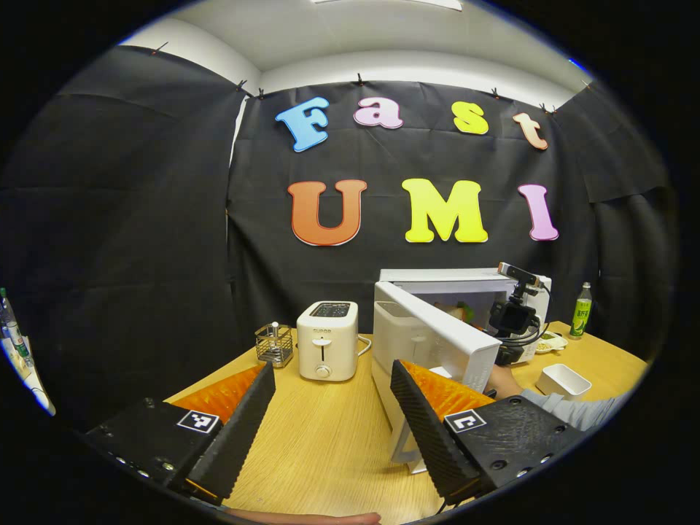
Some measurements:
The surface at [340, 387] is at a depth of 16.3 inches.
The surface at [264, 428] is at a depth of 10.3 inches.
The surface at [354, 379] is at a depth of 17.6 inches.
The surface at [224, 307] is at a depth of 33.9 inches.
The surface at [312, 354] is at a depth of 16.9 inches.
